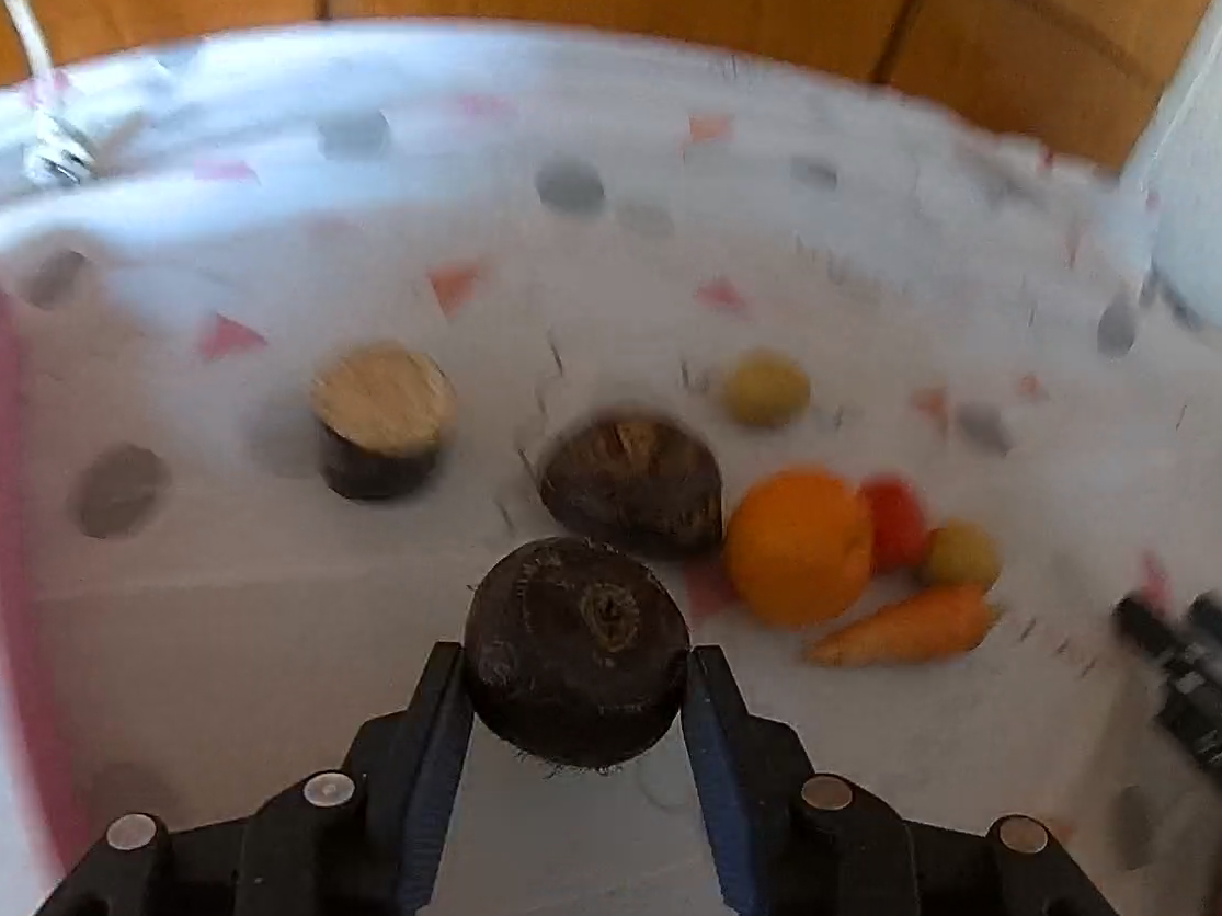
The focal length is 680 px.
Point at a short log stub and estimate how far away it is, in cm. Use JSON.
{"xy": [384, 435], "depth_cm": 15.6}
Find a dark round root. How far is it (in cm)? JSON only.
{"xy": [578, 662], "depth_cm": 10.2}
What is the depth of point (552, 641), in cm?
10.4
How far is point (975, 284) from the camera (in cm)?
29.3
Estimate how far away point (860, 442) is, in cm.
22.2
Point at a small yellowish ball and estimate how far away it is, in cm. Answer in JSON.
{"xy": [964, 558], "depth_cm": 17.6}
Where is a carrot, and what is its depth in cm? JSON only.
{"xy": [904, 627], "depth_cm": 16.5}
